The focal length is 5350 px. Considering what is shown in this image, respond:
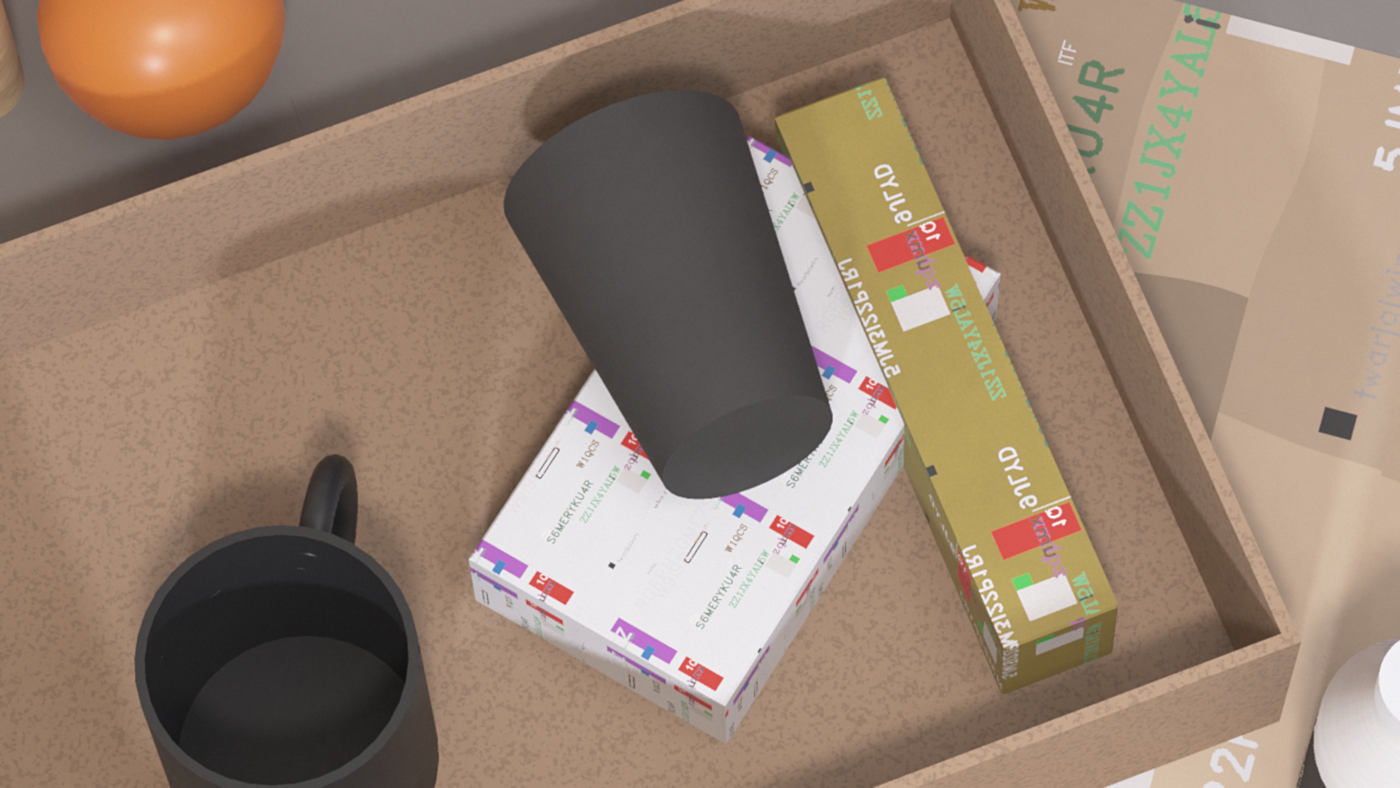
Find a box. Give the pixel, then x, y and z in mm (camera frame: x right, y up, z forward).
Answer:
(952, 392), at (77, 0, 1623)

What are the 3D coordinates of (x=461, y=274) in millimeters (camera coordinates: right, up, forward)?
(-75, 38, 1688)

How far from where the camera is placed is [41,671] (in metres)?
1.642

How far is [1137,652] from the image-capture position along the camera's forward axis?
1.639 meters

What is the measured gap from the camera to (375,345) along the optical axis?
1680 millimetres

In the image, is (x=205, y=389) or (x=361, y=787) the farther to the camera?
(x=205, y=389)

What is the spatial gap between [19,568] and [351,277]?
0.458 ft

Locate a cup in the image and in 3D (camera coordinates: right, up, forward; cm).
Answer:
(676,287), at (-0.7, 3.2, 158.5)

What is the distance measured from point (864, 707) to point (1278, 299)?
18.9cm

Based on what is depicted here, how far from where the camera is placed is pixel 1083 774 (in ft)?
5.262

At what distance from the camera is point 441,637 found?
5.393ft

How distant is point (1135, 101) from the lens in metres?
1.710

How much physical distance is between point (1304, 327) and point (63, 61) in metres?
0.397

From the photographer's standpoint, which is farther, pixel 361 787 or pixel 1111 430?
pixel 1111 430

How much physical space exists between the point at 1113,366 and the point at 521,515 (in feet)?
0.635

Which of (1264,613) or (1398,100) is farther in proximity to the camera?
(1398,100)

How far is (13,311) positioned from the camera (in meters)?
1.652

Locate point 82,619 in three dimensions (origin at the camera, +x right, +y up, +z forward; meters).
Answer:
(-0.190, -0.069, 1.648)

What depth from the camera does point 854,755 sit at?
1.628 metres
